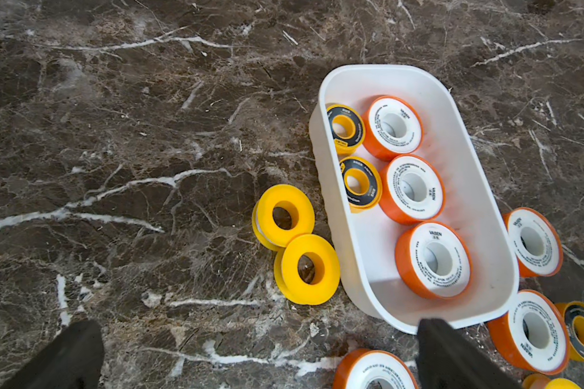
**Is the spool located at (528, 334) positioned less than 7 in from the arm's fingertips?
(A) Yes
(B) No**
(B)

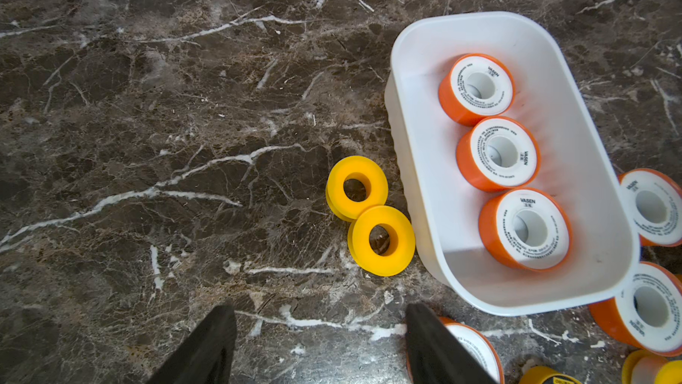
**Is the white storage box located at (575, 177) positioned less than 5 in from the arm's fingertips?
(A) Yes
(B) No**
(B)

